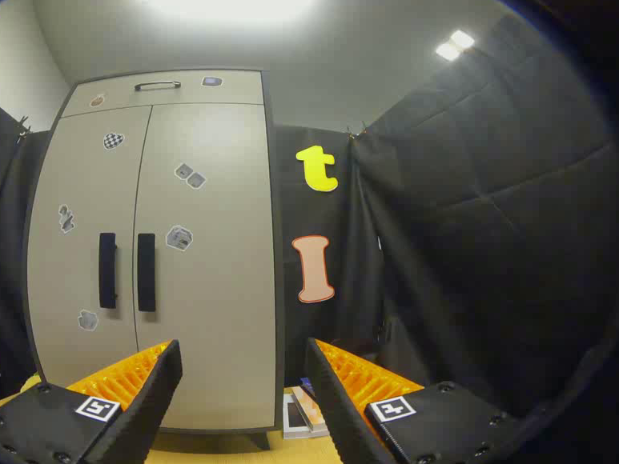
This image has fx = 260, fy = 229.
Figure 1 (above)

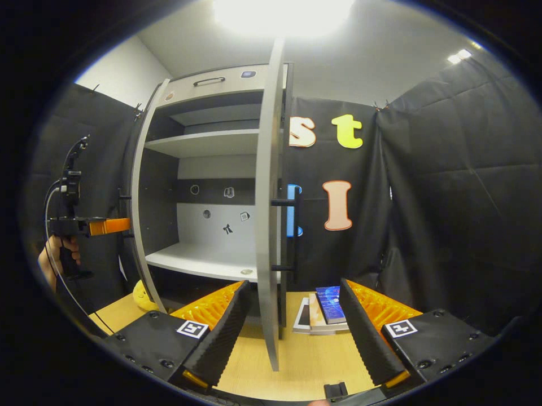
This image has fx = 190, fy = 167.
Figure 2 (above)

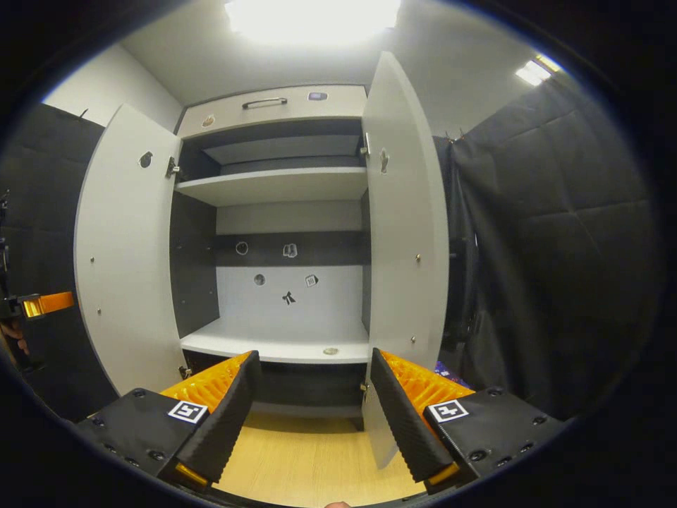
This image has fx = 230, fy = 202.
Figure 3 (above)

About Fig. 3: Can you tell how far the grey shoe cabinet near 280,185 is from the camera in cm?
approximately 52.3 cm
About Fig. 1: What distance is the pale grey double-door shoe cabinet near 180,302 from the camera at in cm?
approximately 37.6 cm
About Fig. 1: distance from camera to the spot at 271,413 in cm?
approximately 38.3 cm
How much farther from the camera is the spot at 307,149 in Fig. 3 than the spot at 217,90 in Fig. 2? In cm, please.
18.2 cm
